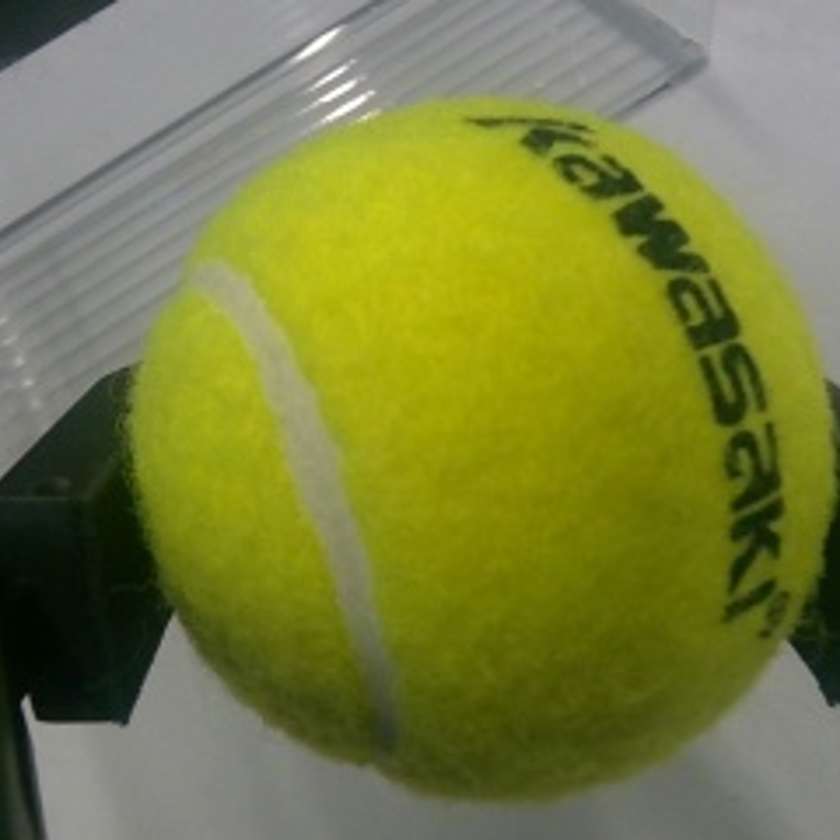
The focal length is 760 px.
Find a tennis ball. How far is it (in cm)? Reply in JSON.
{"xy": [477, 421], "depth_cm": 4.3}
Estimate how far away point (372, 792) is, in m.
0.158
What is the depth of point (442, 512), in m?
0.044
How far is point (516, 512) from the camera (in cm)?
4.4
